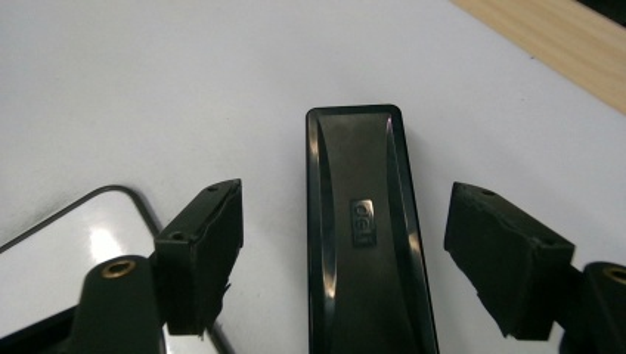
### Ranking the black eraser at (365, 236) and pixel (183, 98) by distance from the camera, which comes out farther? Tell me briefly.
The farther one is pixel (183, 98).

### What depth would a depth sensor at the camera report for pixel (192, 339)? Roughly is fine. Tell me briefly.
Estimated at 15 centimeters.

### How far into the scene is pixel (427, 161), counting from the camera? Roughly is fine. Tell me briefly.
About 18 centimeters from the camera.

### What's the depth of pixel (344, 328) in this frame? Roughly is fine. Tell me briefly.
Maybe 12 centimeters.

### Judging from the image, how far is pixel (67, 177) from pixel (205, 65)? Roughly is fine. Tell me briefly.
It comes to 11 centimeters.

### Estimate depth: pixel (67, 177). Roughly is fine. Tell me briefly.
Looks like 19 centimeters.

